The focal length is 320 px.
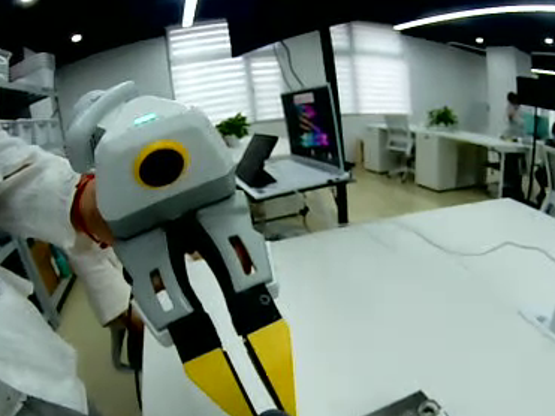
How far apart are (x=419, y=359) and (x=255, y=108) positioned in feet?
14.53

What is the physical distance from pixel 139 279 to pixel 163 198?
0.04 metres

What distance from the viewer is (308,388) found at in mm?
316

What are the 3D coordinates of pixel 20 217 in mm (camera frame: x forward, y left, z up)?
(227, 239, 6)

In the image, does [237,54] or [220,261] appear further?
[237,54]

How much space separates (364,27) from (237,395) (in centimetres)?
532.0

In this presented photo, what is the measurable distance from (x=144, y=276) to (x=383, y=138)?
436.9cm

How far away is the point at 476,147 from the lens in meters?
3.34

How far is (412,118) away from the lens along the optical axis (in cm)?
477.4

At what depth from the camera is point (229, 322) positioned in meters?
0.45

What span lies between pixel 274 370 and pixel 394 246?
0.56 m

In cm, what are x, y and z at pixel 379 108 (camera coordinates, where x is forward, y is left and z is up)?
(466.3, -156.8, 161.3)

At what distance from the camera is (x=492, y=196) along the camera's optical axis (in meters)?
3.20

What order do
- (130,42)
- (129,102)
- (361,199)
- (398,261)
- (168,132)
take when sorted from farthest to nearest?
(130,42) > (361,199) > (398,261) > (129,102) > (168,132)

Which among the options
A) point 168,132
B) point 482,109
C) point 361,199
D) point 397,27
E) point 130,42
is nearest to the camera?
point 168,132

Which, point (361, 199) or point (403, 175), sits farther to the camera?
point (403, 175)

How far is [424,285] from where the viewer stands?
489 millimetres

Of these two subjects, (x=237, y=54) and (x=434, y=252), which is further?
(x=237, y=54)

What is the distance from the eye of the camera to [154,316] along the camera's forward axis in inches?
5.51

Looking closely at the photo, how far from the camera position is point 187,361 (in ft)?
0.42

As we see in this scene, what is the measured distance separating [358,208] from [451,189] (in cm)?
143.5

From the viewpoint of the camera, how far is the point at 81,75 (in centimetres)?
360.3

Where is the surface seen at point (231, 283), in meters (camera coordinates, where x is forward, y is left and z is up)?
(0.155, 0.023, -0.038)
